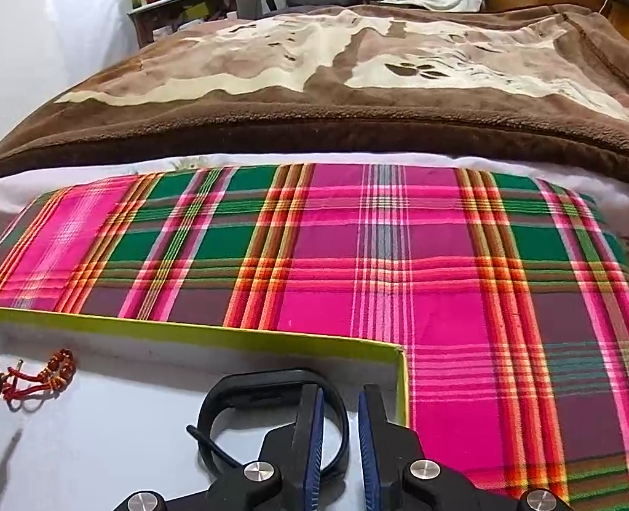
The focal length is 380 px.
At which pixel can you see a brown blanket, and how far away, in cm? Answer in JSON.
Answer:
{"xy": [340, 93], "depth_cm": 53.3}

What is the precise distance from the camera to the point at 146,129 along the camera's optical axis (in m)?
0.456

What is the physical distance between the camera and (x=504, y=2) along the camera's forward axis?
5.115 ft

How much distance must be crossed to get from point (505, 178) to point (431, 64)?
0.619m

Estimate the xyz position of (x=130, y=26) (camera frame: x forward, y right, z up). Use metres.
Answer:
(1.843, -1.151, 1.465)

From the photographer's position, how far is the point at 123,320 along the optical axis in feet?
0.542

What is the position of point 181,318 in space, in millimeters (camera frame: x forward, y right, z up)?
(205, -77, -35)

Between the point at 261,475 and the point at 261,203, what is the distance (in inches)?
8.68

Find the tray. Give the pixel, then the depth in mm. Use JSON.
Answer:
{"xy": [193, 333], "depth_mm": 160}

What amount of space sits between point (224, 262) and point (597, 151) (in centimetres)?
41.4

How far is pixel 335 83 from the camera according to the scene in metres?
0.591

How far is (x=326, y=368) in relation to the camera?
0.501ft

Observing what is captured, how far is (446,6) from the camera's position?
166.1 cm

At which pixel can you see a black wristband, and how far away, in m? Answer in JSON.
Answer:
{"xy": [267, 401], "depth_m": 0.152}

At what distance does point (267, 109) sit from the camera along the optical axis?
43.3 cm

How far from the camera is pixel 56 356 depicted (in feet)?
0.595

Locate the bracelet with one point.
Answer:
[45,376]

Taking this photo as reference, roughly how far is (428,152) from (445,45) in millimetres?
741

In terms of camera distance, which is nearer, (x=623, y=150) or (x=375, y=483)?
(x=375, y=483)

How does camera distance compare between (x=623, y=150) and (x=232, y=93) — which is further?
(x=232, y=93)

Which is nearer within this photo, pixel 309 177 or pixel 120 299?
pixel 120 299
